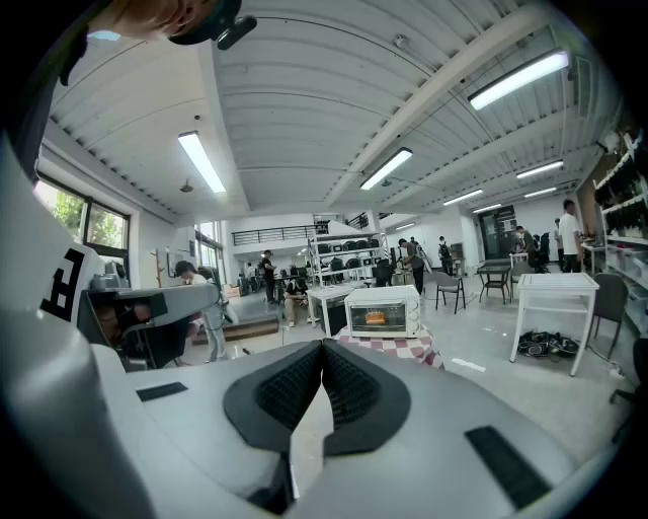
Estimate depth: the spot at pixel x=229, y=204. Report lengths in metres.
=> 3.025 m
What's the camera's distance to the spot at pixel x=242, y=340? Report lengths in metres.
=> 2.550 m
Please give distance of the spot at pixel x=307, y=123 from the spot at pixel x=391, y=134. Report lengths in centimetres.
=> 105.2 cm
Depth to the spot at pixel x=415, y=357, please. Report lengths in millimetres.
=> 603 mm
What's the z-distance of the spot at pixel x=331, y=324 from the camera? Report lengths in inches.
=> 95.9 in
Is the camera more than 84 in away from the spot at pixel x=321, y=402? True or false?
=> false
